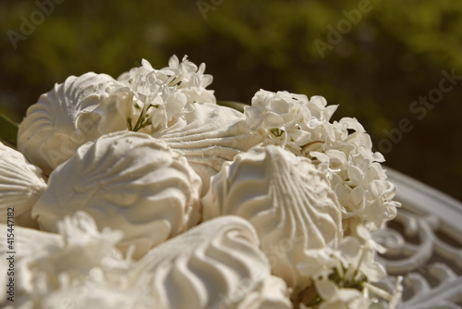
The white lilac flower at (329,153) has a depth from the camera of 36cm.
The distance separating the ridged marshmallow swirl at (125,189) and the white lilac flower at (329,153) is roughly 8cm.
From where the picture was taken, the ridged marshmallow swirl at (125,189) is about 33cm away.
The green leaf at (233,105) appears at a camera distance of 45cm.
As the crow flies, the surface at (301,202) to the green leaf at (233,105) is 13cm.
